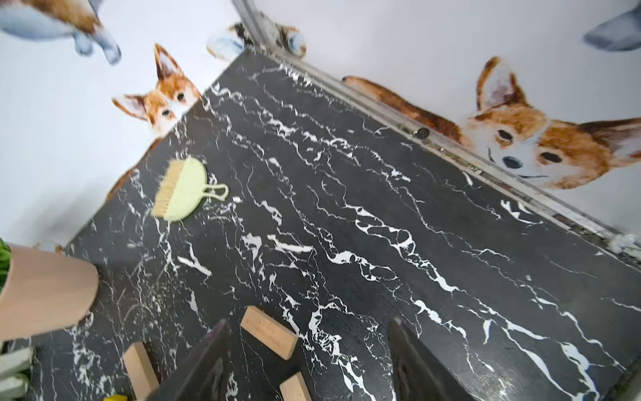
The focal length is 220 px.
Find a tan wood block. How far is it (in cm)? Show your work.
Pixel: (261, 326)
Opposite edges: (244, 315), (294, 349)
Apparent size = √((294 - 244)² + (349 - 315)²) = 60 px
Actual size ≈ 7.7 cm
Distance = focal length · actual size / apparent size = 220 · 7.7 / 60 = 28.2 cm
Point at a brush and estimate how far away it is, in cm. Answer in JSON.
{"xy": [183, 185], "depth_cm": 42.1}
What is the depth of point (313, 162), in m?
0.353
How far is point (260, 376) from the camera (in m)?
0.281
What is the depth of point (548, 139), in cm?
23.3
